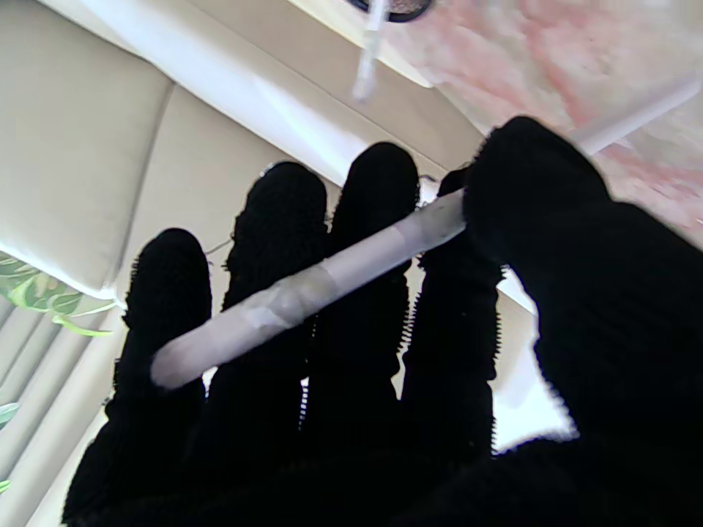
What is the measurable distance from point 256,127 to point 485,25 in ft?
0.741

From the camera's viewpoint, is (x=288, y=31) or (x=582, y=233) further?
(x=288, y=31)

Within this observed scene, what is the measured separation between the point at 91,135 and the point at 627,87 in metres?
0.450

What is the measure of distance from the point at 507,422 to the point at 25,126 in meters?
0.652

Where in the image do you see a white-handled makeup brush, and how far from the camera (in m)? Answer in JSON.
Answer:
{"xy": [331, 279], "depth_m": 0.091}

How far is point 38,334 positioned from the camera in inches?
13.69

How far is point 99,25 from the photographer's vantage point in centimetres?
35.2

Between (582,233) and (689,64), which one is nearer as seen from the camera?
(582,233)

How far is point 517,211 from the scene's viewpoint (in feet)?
0.236

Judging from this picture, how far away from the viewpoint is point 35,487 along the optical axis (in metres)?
0.365

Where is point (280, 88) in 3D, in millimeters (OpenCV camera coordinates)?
(-68, -168, 378)

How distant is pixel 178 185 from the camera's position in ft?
1.271

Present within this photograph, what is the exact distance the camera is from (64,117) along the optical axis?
1.156ft

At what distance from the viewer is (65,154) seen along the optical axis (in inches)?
13.82

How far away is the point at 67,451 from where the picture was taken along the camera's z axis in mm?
372

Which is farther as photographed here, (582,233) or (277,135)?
(277,135)

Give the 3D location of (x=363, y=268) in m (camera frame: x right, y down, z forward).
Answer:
(0.003, 0.001, 0.094)

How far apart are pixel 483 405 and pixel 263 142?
366 mm
